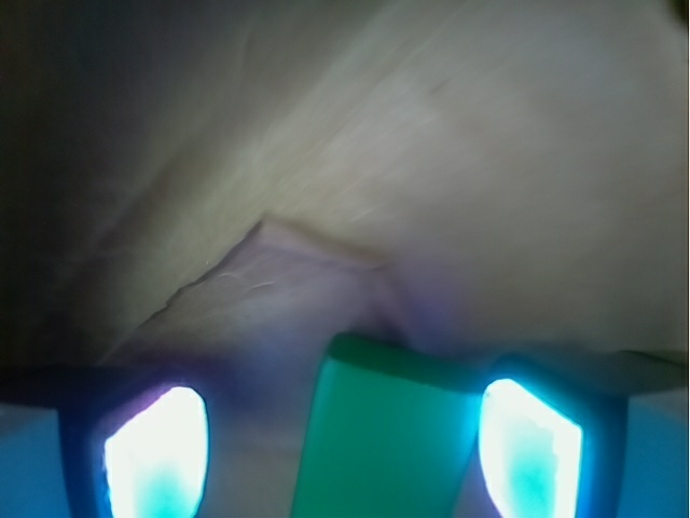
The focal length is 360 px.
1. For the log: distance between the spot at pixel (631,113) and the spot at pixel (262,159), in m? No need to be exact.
0.08 m
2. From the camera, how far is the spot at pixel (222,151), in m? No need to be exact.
0.08 m
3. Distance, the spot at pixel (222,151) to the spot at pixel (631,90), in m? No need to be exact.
0.09 m
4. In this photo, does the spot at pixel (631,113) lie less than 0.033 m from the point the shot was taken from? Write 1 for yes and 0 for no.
0
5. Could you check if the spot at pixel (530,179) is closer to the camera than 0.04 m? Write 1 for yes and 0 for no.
0
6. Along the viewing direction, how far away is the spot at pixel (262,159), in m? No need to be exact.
0.08 m
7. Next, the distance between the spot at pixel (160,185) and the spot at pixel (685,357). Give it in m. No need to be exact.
0.13 m
